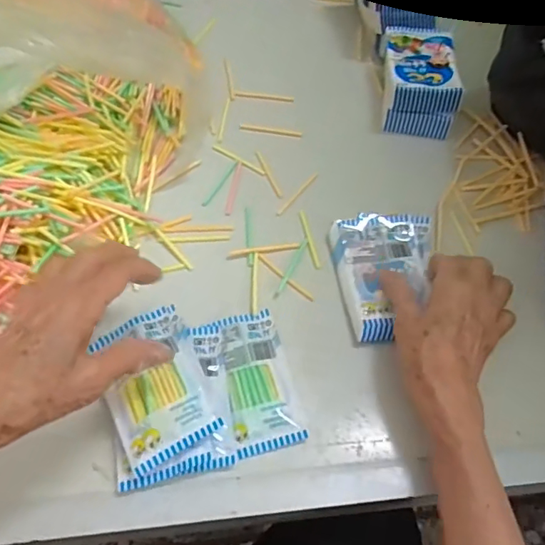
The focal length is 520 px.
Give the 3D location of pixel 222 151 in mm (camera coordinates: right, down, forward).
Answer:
(-49, -120, 511)

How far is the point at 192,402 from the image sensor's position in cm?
34.7

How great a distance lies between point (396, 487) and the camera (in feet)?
1.151

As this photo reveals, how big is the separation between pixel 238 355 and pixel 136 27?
0.970ft

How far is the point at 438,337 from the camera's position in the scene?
341 mm

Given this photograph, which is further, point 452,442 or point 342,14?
point 342,14

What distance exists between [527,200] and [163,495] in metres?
0.403

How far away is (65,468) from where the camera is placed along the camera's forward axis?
13.73 inches

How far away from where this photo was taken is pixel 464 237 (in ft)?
1.515

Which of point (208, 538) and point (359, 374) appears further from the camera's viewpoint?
point (208, 538)

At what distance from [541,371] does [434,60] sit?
1.065ft

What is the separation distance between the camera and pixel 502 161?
1.665 feet

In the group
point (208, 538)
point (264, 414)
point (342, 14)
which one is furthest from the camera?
point (208, 538)

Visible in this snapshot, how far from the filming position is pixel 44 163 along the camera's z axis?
1.470 feet

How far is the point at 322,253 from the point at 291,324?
7.4 cm

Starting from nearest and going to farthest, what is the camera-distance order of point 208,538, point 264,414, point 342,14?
point 264,414
point 342,14
point 208,538

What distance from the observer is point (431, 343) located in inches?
13.36

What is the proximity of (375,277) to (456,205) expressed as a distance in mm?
116

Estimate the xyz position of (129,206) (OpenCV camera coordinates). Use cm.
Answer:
(-12.7, -5.9, 45.7)

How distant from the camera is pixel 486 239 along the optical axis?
0.465 m

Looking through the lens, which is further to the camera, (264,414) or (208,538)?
(208,538)

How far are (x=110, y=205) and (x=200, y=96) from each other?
0.167 metres

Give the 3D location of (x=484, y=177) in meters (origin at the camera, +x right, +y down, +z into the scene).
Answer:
(0.204, -0.091, 0.495)
